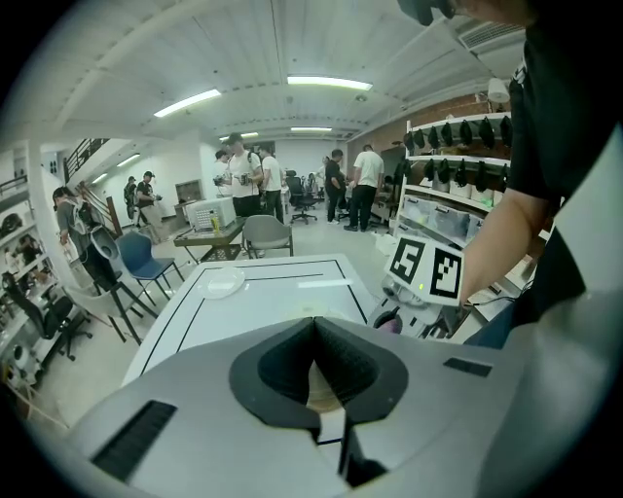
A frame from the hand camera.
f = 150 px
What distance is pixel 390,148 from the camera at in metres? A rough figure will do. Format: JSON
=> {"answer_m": 3.3}
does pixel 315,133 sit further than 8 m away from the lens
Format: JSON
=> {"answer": false}
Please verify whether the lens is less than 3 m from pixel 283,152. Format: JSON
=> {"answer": false}
